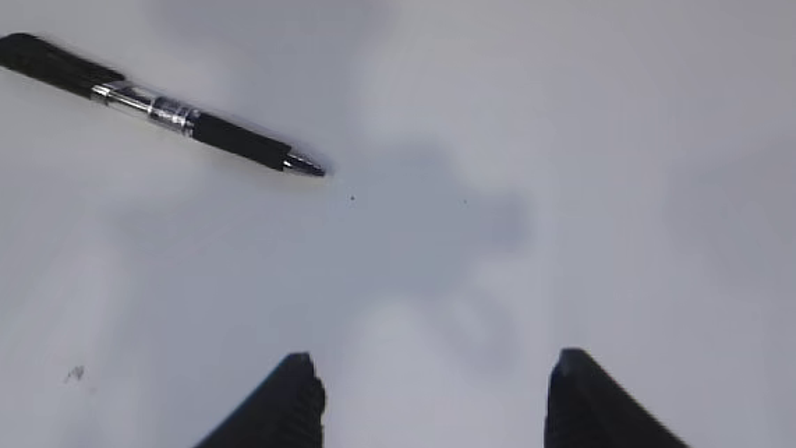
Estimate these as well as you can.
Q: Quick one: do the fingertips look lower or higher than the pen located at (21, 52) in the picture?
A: Lower
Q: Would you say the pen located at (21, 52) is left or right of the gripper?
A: left
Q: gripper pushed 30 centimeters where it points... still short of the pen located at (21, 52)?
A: No
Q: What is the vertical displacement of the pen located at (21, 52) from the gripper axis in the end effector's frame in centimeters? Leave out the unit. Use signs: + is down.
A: -2.4
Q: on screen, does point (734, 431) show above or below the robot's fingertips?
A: Below
